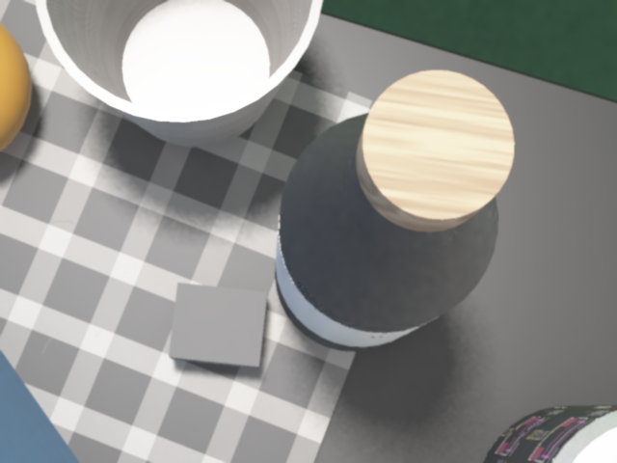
From the lens, the block is about four hundred forty-one millimetres away.
A grasp on the block requires a jaw opening of about thirty-three millimetres.
